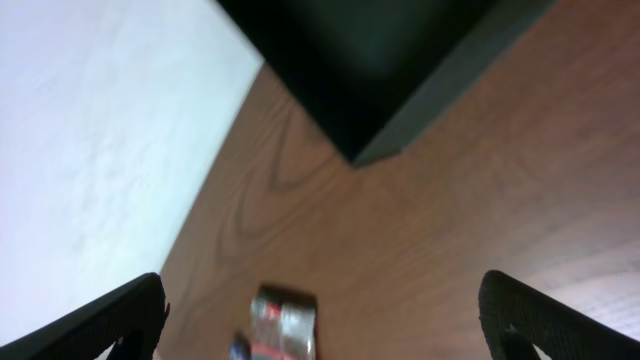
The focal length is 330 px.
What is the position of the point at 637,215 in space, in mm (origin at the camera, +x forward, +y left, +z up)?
(191, -191, -22)

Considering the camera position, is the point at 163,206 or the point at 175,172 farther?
the point at 163,206

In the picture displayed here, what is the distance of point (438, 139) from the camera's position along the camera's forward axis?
0.840ft

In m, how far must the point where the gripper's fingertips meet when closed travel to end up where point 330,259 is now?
0.273

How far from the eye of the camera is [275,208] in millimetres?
402

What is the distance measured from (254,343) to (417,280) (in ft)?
0.967

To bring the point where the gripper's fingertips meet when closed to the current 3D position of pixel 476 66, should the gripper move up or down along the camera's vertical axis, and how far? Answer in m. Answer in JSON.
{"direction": "up", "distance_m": 0.109}

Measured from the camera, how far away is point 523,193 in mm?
226

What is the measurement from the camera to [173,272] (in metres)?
0.652

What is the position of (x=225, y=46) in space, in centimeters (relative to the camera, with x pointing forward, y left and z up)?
(34.7, 9.8, 14.2)

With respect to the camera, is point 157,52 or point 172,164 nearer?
point 157,52

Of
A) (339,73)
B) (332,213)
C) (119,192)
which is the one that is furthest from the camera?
(119,192)

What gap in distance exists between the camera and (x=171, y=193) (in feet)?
1.739

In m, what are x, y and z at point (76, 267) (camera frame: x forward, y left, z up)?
(0.562, 0.421, -0.156)

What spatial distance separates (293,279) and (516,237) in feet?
0.863

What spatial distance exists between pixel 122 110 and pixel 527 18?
37.5 cm

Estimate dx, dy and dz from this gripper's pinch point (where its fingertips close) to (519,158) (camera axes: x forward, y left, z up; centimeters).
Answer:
(12.9, -14.1, 4.9)

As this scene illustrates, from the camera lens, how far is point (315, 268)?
1.249ft

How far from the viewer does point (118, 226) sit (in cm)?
52.6

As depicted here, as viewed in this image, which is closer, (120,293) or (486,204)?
(120,293)

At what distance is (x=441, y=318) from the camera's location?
0.952 feet

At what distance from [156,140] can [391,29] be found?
31.5 cm

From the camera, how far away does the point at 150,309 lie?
8.8 cm

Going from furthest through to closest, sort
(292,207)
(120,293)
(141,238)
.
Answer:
(141,238)
(292,207)
(120,293)

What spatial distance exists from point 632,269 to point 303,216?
273mm

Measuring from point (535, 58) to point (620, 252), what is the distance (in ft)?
0.434

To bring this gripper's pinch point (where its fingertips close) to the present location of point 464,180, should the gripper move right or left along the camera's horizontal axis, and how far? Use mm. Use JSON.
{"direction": "right", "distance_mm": 114}
